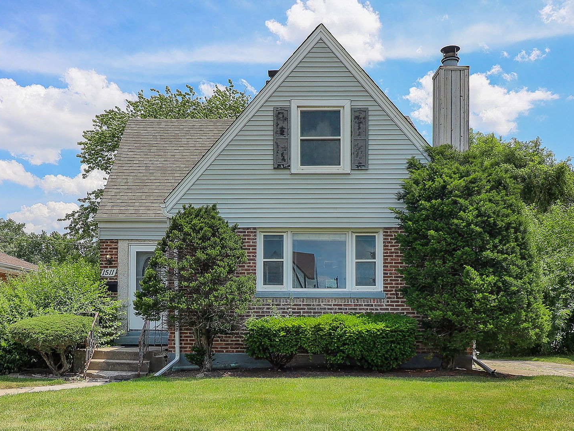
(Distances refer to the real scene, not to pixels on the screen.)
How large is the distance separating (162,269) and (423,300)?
522 centimetres

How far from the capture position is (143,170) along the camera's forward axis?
14.2 meters

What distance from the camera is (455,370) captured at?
33.4ft

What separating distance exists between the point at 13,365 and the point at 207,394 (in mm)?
5100

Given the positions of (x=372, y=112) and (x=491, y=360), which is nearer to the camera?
(x=372, y=112)

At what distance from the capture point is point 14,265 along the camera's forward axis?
666 inches

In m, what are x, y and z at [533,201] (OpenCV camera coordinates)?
(12.14, -0.68, 24.92)

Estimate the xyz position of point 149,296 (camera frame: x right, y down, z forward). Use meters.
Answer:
(-2.65, 1.56, 9.99)

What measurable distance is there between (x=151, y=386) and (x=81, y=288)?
13.9 ft

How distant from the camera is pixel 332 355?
9.95 meters

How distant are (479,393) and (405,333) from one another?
226cm

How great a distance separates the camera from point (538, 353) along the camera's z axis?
1582cm

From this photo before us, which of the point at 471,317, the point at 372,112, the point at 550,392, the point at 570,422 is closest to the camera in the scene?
the point at 570,422

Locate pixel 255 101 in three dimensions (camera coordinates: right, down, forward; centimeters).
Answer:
(-69, -248, 1123)

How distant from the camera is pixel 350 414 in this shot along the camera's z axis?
6.43m

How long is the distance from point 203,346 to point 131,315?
3.25 meters

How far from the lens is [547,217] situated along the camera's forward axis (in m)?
17.1

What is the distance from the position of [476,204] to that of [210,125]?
9319 millimetres

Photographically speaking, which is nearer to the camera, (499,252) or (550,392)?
(550,392)

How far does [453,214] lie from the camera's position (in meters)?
9.75

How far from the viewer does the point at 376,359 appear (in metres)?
9.74

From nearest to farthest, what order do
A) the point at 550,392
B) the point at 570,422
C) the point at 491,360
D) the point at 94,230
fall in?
the point at 570,422 → the point at 550,392 → the point at 491,360 → the point at 94,230
